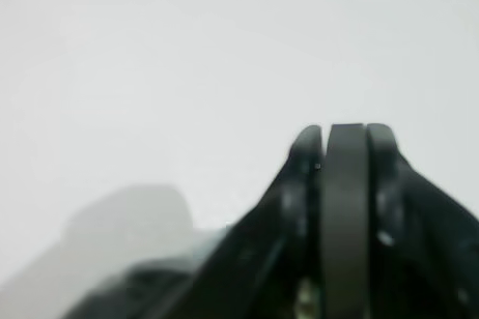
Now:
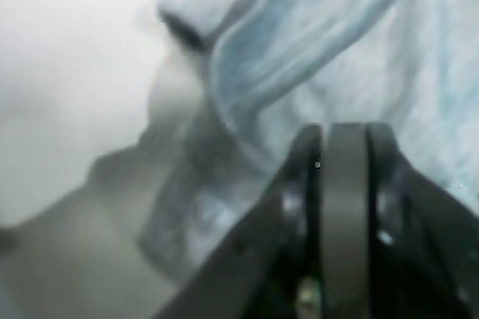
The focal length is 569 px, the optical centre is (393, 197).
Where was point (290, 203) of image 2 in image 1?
on the gripper
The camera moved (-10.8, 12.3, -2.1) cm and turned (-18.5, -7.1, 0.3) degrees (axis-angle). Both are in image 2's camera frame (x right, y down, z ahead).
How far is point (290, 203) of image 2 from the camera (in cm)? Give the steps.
Same point in image 1: it moves with the camera, so can't triangulate
Depth by eye ≈ 9.3 cm
